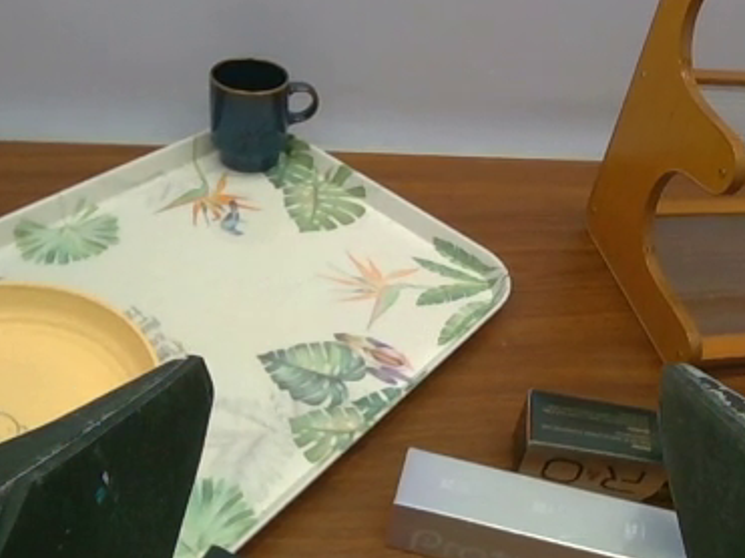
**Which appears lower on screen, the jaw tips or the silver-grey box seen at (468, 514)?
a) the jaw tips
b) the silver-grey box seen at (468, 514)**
b

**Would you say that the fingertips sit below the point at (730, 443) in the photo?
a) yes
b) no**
b

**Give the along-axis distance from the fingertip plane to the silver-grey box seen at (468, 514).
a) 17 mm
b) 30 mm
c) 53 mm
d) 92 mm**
d

